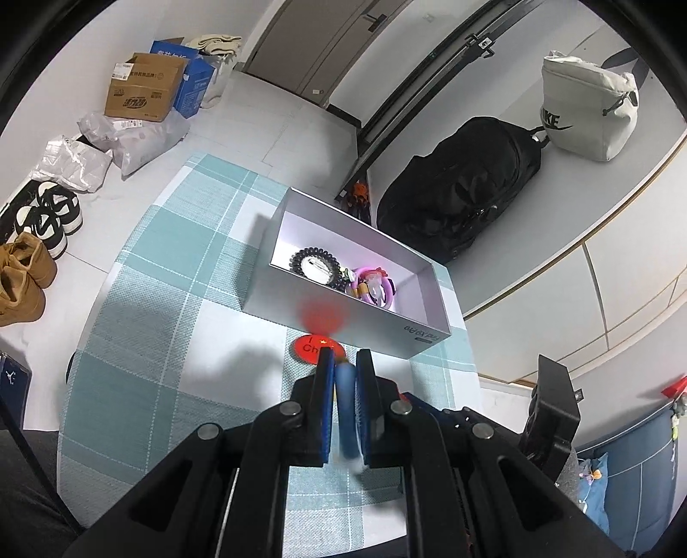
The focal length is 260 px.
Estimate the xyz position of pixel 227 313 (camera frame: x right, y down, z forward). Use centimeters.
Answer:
(-8.9, 1.5, 19.0)

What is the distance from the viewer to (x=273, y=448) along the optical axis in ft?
0.20

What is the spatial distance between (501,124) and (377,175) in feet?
2.97

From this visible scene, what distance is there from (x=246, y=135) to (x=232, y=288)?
4.075ft

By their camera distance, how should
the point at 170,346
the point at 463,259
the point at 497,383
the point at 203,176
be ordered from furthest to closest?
the point at 497,383 → the point at 463,259 → the point at 203,176 → the point at 170,346

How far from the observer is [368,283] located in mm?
278

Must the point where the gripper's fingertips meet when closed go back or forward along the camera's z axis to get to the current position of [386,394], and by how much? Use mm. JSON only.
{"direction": "back", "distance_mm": 43}

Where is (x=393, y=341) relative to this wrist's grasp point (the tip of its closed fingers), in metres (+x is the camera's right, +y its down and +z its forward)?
(0.047, 0.010, 0.109)

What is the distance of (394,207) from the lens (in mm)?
625

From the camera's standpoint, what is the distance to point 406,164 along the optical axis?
1.06 meters

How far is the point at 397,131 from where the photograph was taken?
86.4 centimetres

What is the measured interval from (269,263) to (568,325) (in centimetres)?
88.6

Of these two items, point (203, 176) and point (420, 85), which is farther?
point (420, 85)

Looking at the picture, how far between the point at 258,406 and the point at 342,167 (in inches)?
59.97

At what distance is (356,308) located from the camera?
0.20 m

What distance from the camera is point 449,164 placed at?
0.51 m

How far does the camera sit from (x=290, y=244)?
0.871 feet

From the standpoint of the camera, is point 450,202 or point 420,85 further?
point 420,85

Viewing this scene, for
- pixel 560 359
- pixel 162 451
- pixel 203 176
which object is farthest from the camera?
pixel 560 359

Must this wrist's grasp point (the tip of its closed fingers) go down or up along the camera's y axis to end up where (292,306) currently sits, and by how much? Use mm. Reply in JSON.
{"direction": "up", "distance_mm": 25}

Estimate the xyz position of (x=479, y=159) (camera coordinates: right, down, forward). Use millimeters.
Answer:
(284, -278, 445)

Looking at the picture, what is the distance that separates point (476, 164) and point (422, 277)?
1.125 feet

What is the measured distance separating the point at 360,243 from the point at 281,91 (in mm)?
2259

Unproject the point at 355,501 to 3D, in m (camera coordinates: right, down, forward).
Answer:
(0.010, 0.162, 0.158)

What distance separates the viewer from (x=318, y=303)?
0.19 m

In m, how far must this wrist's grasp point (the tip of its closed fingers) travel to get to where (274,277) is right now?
0.07
